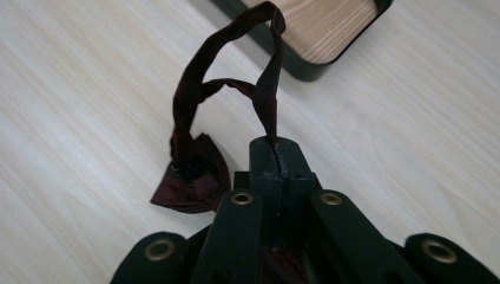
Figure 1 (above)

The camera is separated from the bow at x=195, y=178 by 6.9 inches.
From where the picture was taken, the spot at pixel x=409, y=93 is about 8.3 inches away.
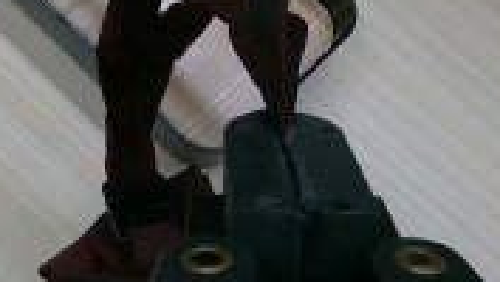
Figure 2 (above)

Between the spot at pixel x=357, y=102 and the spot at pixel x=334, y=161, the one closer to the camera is the spot at pixel x=334, y=161.
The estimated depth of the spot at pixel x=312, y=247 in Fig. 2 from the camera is 3.2 inches.
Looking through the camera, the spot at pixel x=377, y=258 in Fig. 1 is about 2.0 inches away.
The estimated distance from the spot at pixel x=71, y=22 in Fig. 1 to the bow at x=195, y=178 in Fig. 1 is 6.3 inches.
